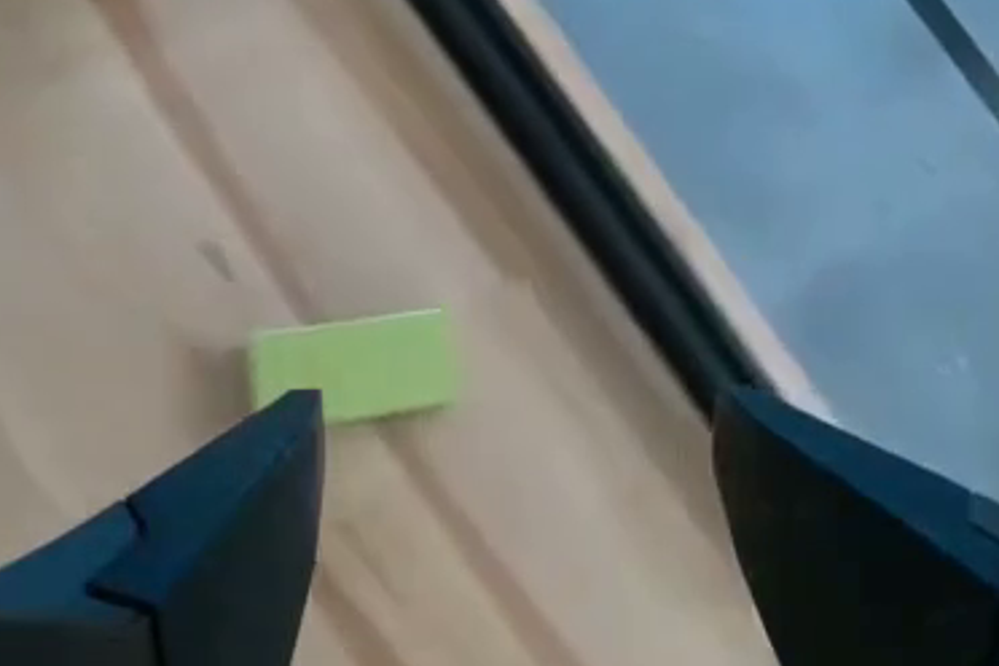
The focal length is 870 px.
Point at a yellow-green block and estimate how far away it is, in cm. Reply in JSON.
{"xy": [353, 369], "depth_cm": 26.1}
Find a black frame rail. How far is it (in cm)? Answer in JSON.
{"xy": [508, 84], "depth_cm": 30.8}
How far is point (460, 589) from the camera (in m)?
0.271
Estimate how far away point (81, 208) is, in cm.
26.9
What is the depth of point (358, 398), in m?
0.260
